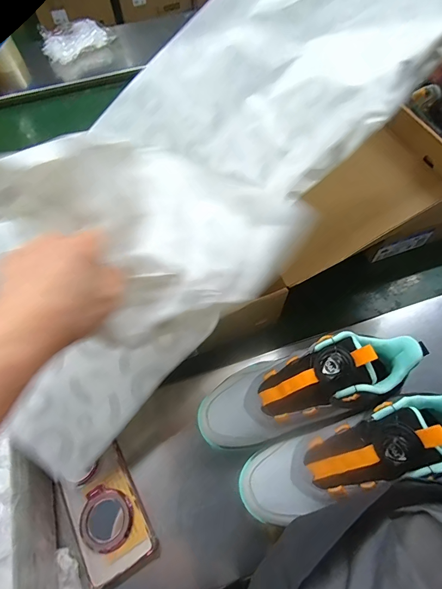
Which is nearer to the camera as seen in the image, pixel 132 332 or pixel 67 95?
pixel 132 332

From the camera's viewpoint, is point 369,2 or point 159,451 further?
point 159,451

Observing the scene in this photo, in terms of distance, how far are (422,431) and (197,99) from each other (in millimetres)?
439

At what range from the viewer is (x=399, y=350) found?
375 mm

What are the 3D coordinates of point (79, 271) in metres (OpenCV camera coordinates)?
(-0.093, -0.015, 0.223)

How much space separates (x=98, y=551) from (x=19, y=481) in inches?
4.61

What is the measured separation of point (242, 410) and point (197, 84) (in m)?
0.40

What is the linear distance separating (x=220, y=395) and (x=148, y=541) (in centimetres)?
17.7

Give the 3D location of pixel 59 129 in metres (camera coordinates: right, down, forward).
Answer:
(-0.430, -0.437, 0.901)

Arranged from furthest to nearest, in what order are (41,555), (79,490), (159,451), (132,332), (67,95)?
(67,95), (159,451), (79,490), (41,555), (132,332)

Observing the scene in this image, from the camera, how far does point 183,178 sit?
33.5cm

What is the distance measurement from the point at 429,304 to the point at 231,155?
0.37m

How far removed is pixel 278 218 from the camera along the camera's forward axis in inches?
13.58

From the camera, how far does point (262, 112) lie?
0.43 meters

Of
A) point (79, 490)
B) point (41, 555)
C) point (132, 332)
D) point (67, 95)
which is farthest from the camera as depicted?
point (67, 95)

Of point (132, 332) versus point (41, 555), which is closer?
point (132, 332)

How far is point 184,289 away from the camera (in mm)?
288

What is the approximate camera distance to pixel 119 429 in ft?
1.31

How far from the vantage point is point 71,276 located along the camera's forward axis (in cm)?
21.8

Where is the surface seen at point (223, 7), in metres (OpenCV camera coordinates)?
(0.004, -0.347, 0.411)

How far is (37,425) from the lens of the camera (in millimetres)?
382

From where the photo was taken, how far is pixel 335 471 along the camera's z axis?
0.35 meters

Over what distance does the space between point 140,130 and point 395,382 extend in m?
0.42
